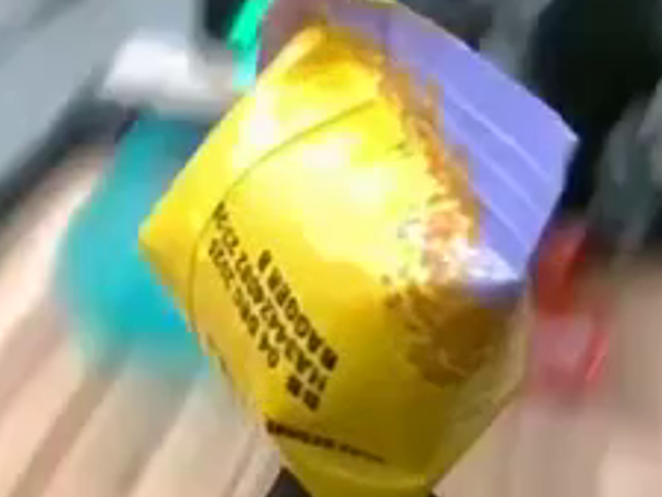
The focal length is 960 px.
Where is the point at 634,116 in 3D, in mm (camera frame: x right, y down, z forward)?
(194, -84, 642)

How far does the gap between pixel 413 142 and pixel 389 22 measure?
0.016m

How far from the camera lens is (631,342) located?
595 mm

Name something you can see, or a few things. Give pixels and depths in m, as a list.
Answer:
- yellow candy packet [351,283]: 0.083 m

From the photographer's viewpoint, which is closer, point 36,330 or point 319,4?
point 319,4

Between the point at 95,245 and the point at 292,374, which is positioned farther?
the point at 95,245

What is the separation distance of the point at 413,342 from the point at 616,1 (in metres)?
0.567

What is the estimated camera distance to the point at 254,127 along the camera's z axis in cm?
9.6

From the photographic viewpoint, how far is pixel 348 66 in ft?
0.324

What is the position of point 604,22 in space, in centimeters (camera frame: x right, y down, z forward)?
(16.3, -13.5, 60.4)

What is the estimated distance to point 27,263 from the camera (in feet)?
2.050

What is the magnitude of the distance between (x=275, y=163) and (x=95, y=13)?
142.69 inches

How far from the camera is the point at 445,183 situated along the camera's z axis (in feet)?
0.287

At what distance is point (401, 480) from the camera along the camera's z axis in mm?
85

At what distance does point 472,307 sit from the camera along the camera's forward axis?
3.13 inches

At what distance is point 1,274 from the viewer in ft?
2.001

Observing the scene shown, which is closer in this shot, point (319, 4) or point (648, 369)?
point (319, 4)

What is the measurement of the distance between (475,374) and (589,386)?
0.499 metres
